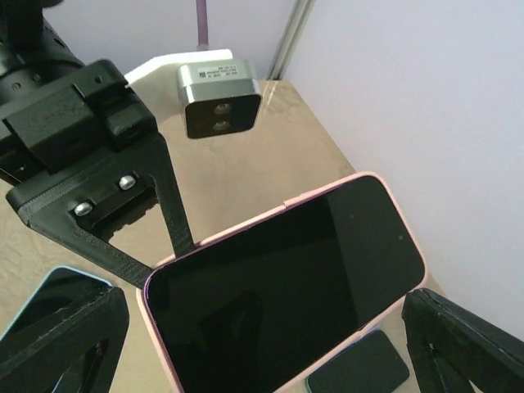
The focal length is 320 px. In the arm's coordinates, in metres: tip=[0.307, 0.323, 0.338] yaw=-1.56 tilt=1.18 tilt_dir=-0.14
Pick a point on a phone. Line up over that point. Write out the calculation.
Phone: pixel (248, 313)
Going straight down, the gripper lands at: (220, 352)
Offset right in the image ≈ 0.010 m
Offset up in the image ≈ 0.016 m
Image right, in the arm's axes = (cos(yaw), sin(yaw)) = (cos(-1.56), sin(-1.56)) = (0.011, -1.000)
Image up, in the arm's axes = (-sin(yaw), cos(yaw)) = (1.000, 0.011)
Move = offset right × image right + offset up × image up = 0.010 × (0.011, -1.000) + 0.016 × (1.000, 0.011) = (0.016, -0.010) m
Target = tip + move = (0.307, 0.323) + (0.016, -0.010) = (0.323, 0.313) m
Distance to move = √(0.016² + (-0.010)²) = 0.019 m
Already lined up (within 0.02 m)? 0.019 < 0.02, so yes
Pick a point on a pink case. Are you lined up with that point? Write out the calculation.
Pink case: pixel (303, 198)
Going straight down, the gripper lands at: (220, 352)
Offset right in the image ≈ 0.032 m
Offset up in the image ≈ 0.074 m
Image right, in the arm's axes = (cos(yaw), sin(yaw)) = (cos(-1.56), sin(-1.56)) = (0.011, -1.000)
Image up, in the arm's axes = (-sin(yaw), cos(yaw)) = (1.000, 0.011)
Move = offset right × image right + offset up × image up = 0.032 × (0.011, -1.000) + 0.074 × (1.000, 0.011) = (0.074, -0.031) m
Target = tip + move = (0.307, 0.323) + (0.074, -0.031) = (0.381, 0.292) m
Distance to move = √(0.074² + (-0.031)²) = 0.080 m
Lined up (within 0.02 m)? 0.080 ≥ 0.02, so no
